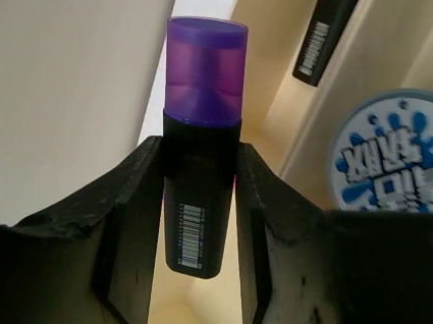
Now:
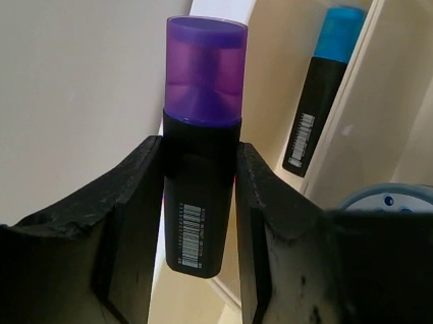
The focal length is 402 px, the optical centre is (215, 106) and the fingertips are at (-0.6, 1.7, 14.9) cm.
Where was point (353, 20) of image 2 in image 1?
out of view
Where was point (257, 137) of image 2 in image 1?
[265, 49]
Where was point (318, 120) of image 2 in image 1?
[333, 30]
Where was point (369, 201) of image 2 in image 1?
[383, 105]
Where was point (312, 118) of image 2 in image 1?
[326, 27]
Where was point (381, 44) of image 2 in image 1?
out of view
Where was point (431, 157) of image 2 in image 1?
out of view
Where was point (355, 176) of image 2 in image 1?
[368, 85]
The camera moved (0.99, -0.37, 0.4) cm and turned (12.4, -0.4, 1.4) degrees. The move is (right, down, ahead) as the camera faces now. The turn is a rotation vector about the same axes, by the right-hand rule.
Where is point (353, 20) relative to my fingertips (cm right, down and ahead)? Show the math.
Same point in image 1: out of view, so can't triangulate
Estimated depth ≈ 23.1 cm
Right of the camera = (x - centre x) * depth / focal length = (353 - 215) * 23.1 / 402 = 7.9 cm
Down from the camera = (y - centre y) * depth / focal length = (20 - 106) * 23.1 / 402 = -4.9 cm
From the fingertips = (right, down, depth) - fingertips = (7.9, -4.9, 23.1) - (-0.6, 1.7, 14.9) = (8.5, -6.6, 8.2) cm
Between the fingers? no
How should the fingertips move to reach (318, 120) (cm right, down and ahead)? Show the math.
Same point in image 1: (333, 30)
Lens distortion: small
Corrected for the turn = (333, 30) rotated by (-12.4, 0.4, -1.4) degrees = (333, 115)
Shift in x = 333 - 318 = 15 px
Pixels from centre = 333 - 215 = 118 px
Depth = (focal length * move right - pixels from centre * move ahead) / shift = (402 * 0.99 - 118 * 0.4) / 15 = (397.98 - 47.2) / 15 = 350.78 / 15 = 23.4 cm
Right of the camera = (x - centre x) * depth / focal length = (318 - 215) * 23.4 / 402 = 6.0 cm
Down from the camera = (y - centre y) * depth / focal length = (120 - 106) * 23.4 / 402 = 0.8 cm
From the fingertips = (right, down, depth) - fingertips = (6.0, 0.8, 23.4) - (-0.6, 1.7, 14.9) = (6.6, -0.9, 8.5) cm
Between the fingers? no
